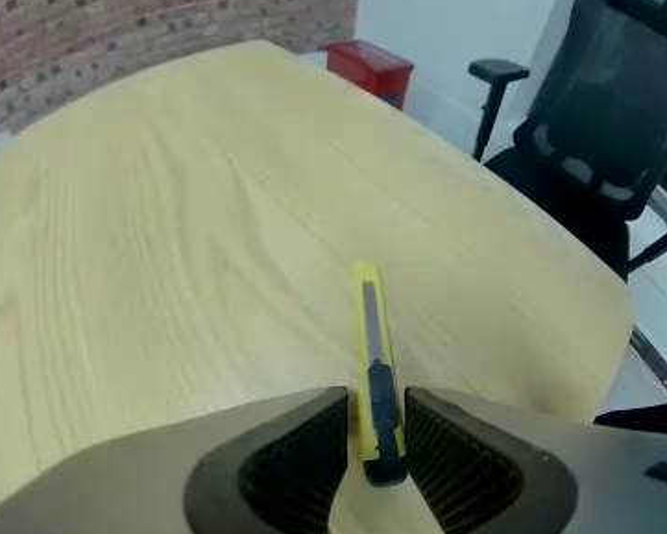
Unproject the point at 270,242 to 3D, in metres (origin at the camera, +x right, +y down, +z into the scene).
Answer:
(-0.035, -0.013, 0.157)

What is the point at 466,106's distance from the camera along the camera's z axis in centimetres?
106.3

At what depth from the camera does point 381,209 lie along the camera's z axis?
16.9cm

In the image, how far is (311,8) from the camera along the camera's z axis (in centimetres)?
114.9

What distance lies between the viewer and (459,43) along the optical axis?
0.915 m

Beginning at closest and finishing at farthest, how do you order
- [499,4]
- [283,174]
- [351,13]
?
[283,174]
[499,4]
[351,13]

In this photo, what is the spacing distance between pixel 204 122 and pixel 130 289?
0.165 m

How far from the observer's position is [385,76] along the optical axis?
84.5cm

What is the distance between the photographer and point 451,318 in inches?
5.13

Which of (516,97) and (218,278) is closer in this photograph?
(218,278)

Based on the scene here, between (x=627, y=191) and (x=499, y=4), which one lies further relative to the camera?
(x=499, y=4)

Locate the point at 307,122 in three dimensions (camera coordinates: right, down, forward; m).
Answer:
(-0.025, -0.123, 0.224)

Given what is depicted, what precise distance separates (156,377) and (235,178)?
5.18 inches

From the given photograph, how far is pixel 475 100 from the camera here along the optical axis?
1013 millimetres

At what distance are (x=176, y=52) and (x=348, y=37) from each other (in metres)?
0.971

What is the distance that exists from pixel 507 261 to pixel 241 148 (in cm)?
20.5

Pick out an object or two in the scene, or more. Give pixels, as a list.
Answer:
- utility knife (370, 357)

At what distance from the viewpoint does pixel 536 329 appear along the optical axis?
124 mm
